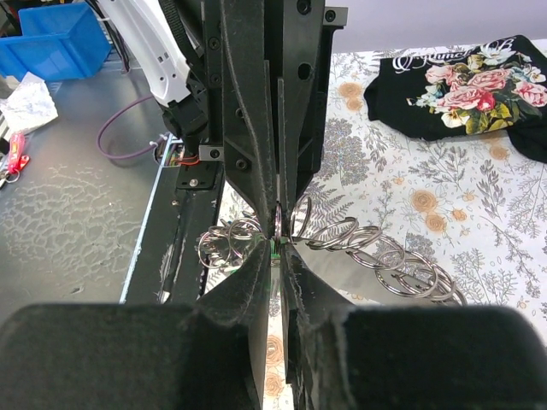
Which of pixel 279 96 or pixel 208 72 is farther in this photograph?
pixel 208 72

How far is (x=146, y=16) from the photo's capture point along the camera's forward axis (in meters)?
0.411

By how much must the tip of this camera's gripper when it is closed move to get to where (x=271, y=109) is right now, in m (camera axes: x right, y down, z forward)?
(-0.002, -0.065, 0.006)

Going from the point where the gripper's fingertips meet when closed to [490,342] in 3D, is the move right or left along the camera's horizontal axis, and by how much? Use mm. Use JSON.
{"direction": "right", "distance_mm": 21}

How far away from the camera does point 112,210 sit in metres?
0.607

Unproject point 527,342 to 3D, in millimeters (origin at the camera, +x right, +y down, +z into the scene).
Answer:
(25, 13, 33)

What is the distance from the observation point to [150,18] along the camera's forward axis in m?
0.412

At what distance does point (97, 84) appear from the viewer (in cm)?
80.0

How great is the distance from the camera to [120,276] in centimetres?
53.9

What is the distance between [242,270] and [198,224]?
47.6 cm

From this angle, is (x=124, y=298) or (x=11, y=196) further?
(x=11, y=196)

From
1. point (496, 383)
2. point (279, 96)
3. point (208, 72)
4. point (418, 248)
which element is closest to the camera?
point (496, 383)

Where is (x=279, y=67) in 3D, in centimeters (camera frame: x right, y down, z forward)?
(0.2, -7.1, 16.8)

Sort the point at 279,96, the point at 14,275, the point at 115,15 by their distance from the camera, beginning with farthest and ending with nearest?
the point at 14,275 → the point at 115,15 → the point at 279,96

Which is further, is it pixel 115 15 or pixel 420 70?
pixel 420 70

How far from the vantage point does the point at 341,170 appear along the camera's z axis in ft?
1.907

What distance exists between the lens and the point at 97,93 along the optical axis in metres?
0.783

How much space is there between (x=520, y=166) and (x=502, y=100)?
11.0 cm

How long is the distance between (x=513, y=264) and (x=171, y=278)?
0.502 metres

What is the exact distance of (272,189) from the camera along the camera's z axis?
5.67 inches

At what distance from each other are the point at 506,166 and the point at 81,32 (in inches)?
35.86

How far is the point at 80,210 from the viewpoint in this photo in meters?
0.618

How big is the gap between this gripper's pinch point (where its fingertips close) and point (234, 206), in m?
0.433

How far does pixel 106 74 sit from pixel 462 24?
0.824 meters

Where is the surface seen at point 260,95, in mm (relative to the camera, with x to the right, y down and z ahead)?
(-8, -53, 157)

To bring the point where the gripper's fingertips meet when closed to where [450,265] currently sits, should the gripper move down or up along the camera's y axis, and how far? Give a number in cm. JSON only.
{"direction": "down", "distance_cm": 6.2}
